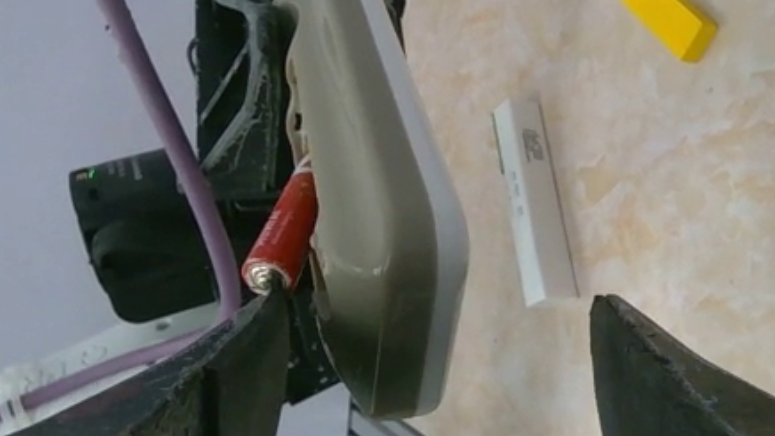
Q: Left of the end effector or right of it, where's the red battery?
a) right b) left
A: b
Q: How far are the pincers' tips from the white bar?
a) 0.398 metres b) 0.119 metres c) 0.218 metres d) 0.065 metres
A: a
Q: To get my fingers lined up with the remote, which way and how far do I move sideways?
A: 0.010 metres left
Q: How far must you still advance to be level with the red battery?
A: 0.011 metres
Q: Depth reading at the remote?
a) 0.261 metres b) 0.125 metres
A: b
